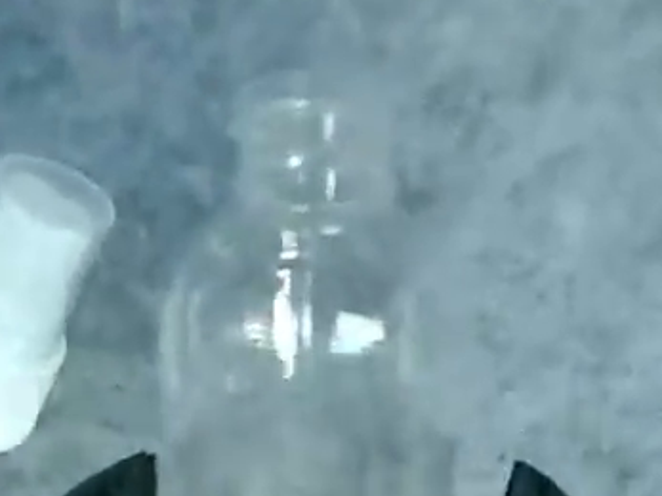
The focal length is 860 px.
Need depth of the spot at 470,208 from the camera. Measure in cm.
12.7
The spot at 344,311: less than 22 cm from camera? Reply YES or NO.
YES
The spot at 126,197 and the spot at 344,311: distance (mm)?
38
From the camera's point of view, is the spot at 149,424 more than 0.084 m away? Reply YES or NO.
YES
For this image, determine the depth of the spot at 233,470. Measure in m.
0.140
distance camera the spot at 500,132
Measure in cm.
12.2
